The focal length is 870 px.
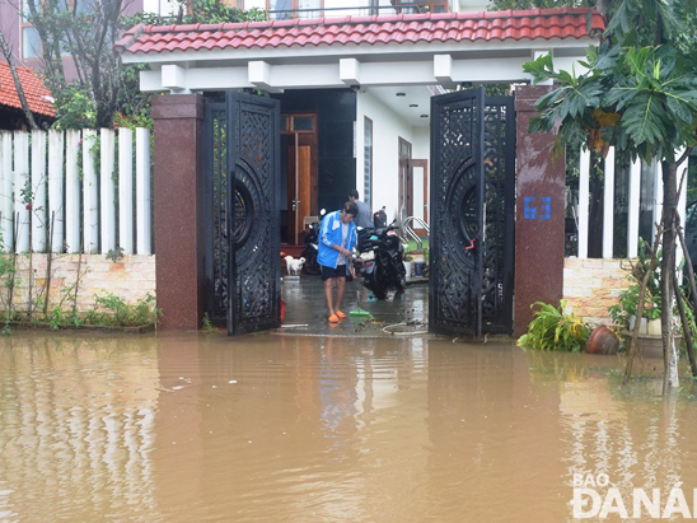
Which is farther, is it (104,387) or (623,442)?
(104,387)

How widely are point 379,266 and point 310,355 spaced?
4631 mm

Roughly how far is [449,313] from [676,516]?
5.77m

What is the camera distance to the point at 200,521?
4.45 m

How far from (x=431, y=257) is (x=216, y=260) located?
8.82 ft

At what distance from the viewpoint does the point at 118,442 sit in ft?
19.0

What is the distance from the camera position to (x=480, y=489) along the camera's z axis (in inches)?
194

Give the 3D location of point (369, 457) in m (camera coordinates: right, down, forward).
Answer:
(0.13, 1.24, 5.49)

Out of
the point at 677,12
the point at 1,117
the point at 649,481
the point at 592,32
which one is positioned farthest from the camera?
the point at 1,117

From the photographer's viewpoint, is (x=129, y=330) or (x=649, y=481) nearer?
(x=649, y=481)

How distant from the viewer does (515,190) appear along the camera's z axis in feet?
32.8

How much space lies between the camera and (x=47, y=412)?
6589mm

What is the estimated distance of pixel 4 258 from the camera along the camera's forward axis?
1105 centimetres

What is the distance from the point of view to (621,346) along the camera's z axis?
30.7 ft

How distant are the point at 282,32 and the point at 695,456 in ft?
23.8

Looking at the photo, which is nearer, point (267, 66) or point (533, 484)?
point (533, 484)

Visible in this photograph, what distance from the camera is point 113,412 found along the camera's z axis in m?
6.61

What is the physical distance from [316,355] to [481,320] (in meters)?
1.96

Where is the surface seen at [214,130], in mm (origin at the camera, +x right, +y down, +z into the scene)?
(-1670, -1630, 10748)

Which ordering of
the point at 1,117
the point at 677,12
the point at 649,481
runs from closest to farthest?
the point at 649,481
the point at 677,12
the point at 1,117

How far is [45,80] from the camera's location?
15.4 metres

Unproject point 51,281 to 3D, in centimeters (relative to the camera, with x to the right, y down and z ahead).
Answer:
(-380, 26, 1101)

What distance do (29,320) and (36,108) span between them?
32.7ft
